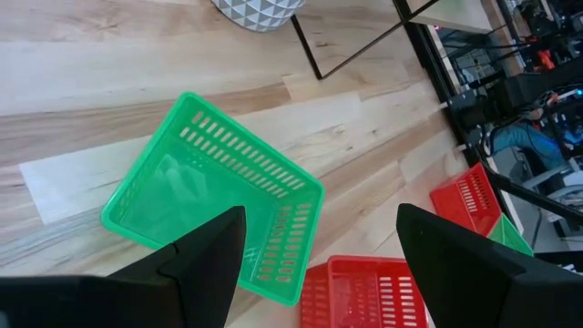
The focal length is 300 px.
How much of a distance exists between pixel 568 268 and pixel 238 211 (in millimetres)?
843

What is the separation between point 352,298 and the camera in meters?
0.346

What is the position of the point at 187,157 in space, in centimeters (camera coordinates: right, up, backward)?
(-9.8, 0.9, -26.8)

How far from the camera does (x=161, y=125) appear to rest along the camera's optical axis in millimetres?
202

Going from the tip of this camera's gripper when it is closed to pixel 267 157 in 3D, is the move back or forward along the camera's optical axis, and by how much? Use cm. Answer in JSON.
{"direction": "forward", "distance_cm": 15.5}

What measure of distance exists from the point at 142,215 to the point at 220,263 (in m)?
0.181

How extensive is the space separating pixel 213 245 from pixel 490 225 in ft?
2.061

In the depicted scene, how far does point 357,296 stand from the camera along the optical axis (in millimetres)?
350

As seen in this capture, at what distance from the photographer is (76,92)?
22.6 cm

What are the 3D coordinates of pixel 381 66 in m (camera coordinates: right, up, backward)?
(0.166, 0.193, -0.563)

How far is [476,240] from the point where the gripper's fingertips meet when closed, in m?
0.051

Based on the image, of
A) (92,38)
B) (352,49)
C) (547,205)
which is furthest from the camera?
(547,205)

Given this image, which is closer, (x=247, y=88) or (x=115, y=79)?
(x=115, y=79)

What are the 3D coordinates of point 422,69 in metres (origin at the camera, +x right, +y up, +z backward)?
(0.301, 0.229, -0.692)

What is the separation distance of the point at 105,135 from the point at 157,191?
5.9 centimetres

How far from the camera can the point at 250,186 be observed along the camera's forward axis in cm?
30.3

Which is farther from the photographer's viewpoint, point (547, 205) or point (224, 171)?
point (547, 205)

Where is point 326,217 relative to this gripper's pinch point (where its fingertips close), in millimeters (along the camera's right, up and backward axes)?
(29, -42, -249)

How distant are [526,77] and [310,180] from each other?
57.6 centimetres

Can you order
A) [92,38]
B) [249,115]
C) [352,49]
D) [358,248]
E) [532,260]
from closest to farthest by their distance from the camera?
[532,260] < [92,38] < [249,115] < [358,248] < [352,49]

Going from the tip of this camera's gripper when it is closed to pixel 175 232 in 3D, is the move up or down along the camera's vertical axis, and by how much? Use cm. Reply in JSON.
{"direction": "down", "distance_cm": 3.6}

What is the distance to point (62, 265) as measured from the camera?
0.633 ft

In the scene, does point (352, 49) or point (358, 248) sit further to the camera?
point (352, 49)

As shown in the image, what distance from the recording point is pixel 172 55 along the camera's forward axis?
0.288 metres

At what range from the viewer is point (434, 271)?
82mm

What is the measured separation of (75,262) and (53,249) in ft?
0.052

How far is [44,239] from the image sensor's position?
0.626 feet
